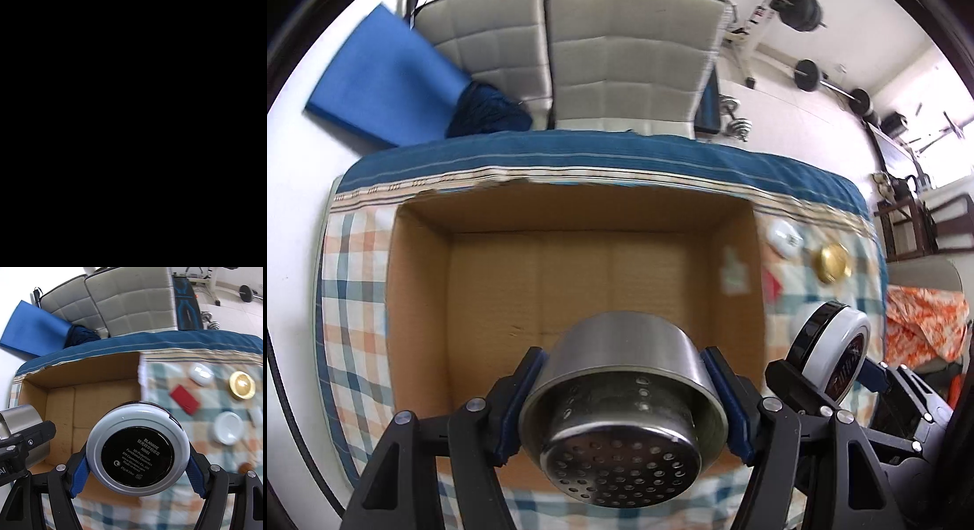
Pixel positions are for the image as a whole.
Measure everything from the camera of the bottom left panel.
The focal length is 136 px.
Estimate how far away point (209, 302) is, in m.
1.103
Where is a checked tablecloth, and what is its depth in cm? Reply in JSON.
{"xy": [209, 451], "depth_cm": 24.6}
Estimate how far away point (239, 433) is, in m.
0.211
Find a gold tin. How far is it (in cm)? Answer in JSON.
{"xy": [242, 385], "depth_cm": 24.1}
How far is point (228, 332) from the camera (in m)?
0.277
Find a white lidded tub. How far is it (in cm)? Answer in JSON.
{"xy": [228, 428], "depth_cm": 21.9}
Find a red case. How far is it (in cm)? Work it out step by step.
Location: (185, 399)
Edge pixels: (174, 388), (196, 411)
Apparent span = sqrt((196 - 174)^2 + (411 - 388)^2) = 32 px
Actual span: about 6.9 cm
Distance = focal length * actual span / apparent span = 136 * 6.9 / 32 = 29.3 cm
